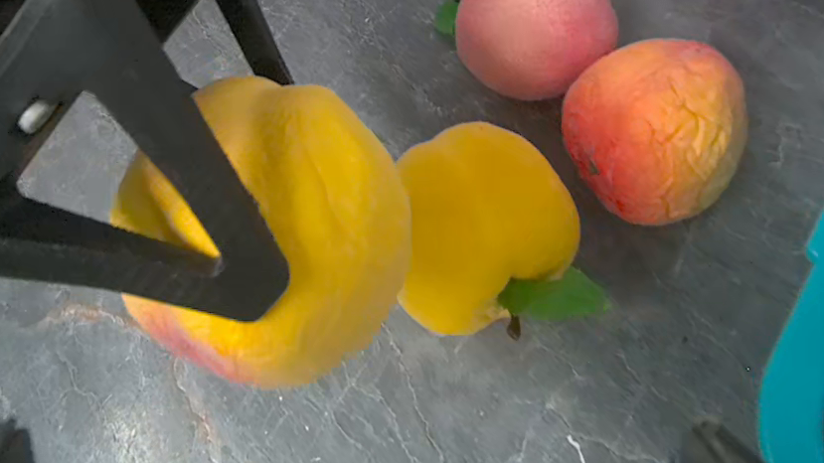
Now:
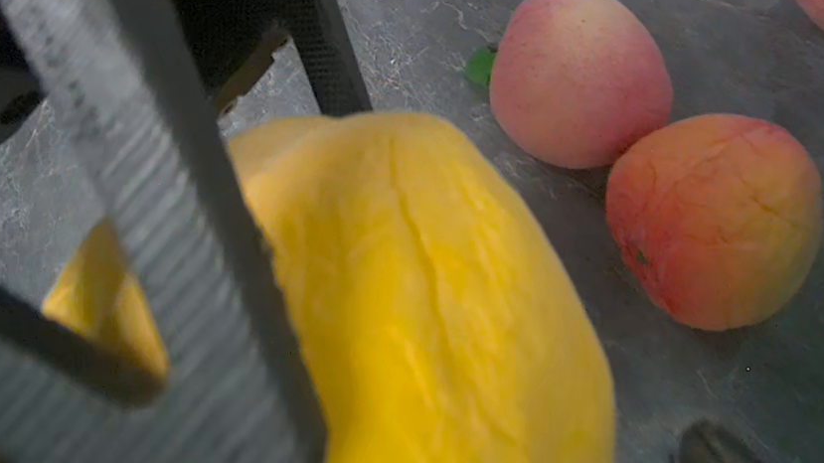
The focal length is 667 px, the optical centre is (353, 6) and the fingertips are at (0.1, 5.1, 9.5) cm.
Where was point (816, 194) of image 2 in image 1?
[739, 100]
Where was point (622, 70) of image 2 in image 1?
[570, 5]
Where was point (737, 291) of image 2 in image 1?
[672, 187]
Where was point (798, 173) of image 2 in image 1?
[722, 82]
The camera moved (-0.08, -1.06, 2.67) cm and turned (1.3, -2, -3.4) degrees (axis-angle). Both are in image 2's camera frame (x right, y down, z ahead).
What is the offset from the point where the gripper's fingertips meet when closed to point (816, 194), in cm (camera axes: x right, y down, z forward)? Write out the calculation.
Same point in image 1: (739, 100)
Lens distortion: small, but non-square pixels can throw off triangulation
Depth ≈ 22.6 cm
Right of the camera ≈ 15.8 cm
Down from the camera ≈ 5.9 cm
From the fingertips = (right, down, depth) - fingertips = (15.8, 5.9, 22.6) - (0.1, 5.1, 9.5) = (15.7, 0.8, 13.1) cm
Between the fingers? no
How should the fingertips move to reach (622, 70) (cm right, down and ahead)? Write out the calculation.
Same point in image 1: (570, 5)
Lens distortion: small, but non-square pixels can throw off triangulation
Depth ≈ 26.3 cm
Right of the camera ≈ 10.7 cm
Down from the camera ≈ 2.3 cm
From the fingertips = (right, down, depth) - fingertips = (10.7, 2.3, 26.3) - (0.1, 5.1, 9.5) = (10.6, -2.8, 16.8) cm
Between the fingers? no
